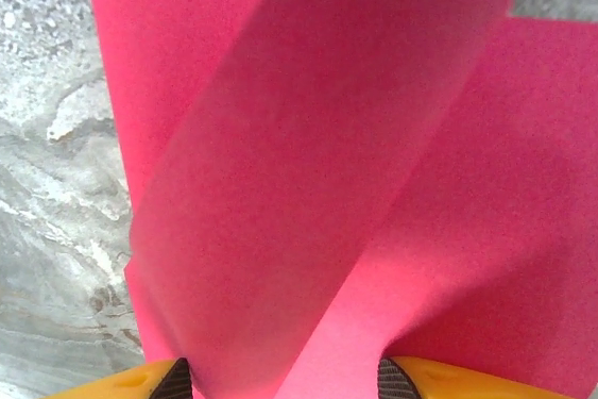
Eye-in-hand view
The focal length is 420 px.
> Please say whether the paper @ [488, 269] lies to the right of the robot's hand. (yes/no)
yes
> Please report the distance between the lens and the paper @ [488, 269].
2.8 inches
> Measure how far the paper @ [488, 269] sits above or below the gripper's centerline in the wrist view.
up: 1.3 inches
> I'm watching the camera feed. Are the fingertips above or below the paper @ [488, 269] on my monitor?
below
